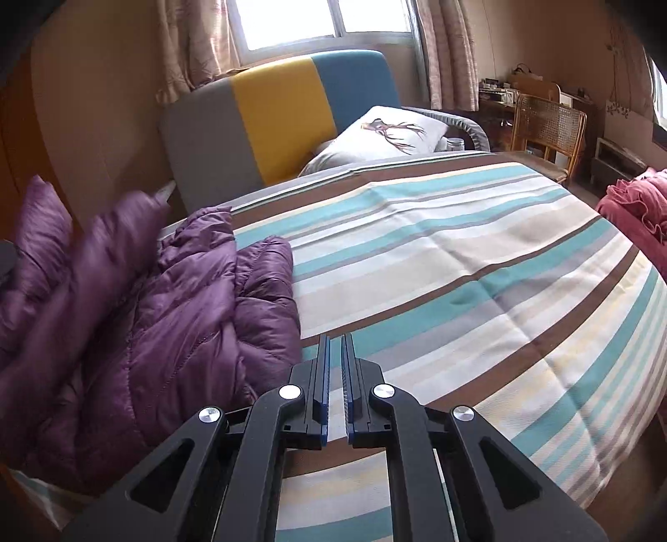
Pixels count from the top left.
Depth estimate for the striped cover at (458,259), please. 226 mm.
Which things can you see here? There is a bed with a striped cover and a padded headboard, a pillow, a purple padded jacket, a chair, curtains, windows, a cluttered desk, some reddish-pink fabric and a black two-fingered gripper.
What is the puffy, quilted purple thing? A padded jacket
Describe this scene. A black two-fingered gripper reaches over a bed in a bedroom, with a puffy purple garment lying on the left side of the striped cover. A white pillow rests near a headboard with grey, yellow and blue panels, below a curtained window. A chair and a cluttered desk stand in the far corner, and some reddish-pink fabric is at the right edge.
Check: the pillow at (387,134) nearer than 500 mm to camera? No.
